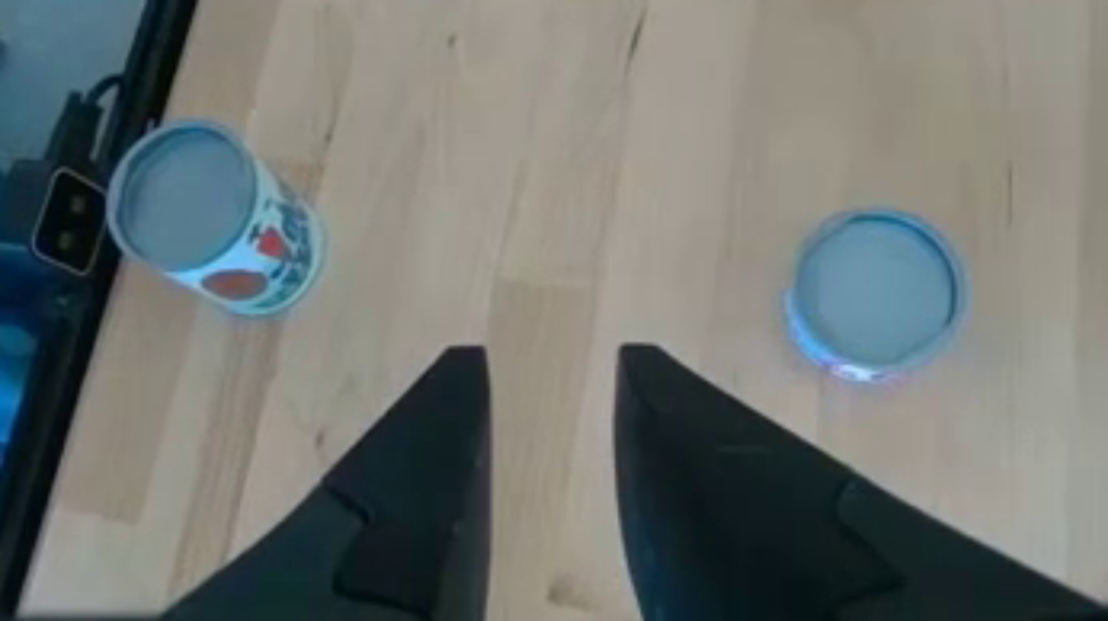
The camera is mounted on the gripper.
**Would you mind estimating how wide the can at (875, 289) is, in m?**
0.067

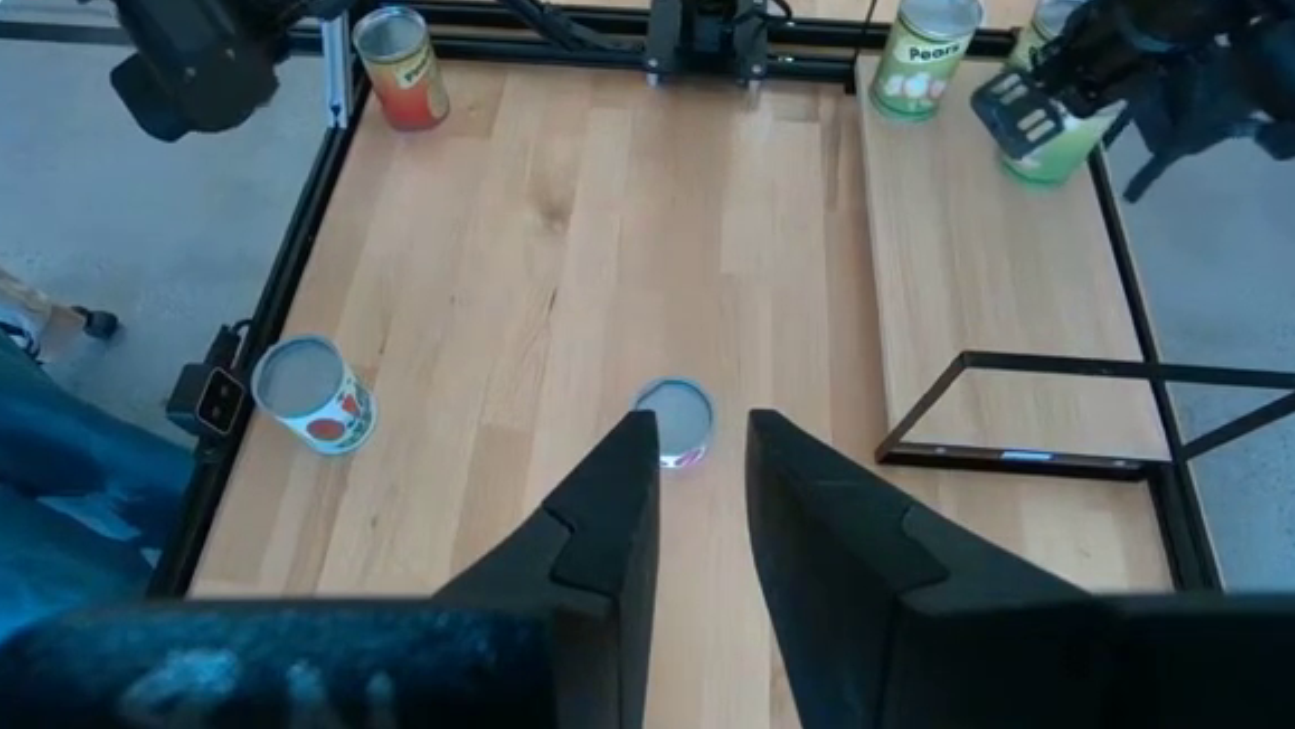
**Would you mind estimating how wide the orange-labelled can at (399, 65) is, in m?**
0.063

